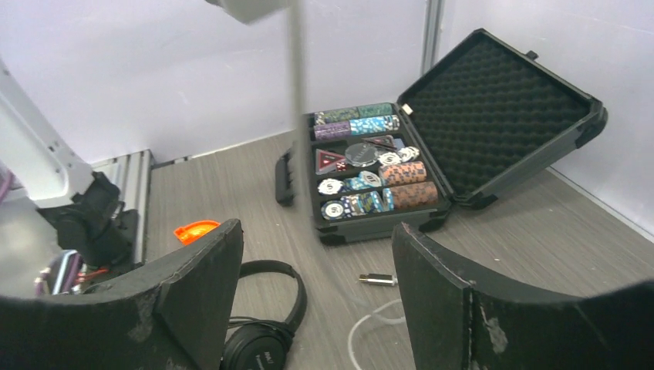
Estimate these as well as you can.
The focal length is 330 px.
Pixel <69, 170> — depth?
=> About 415 millimeters
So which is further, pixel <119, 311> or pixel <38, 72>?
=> Pixel <38, 72>
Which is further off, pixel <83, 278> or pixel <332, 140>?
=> Pixel <332, 140>
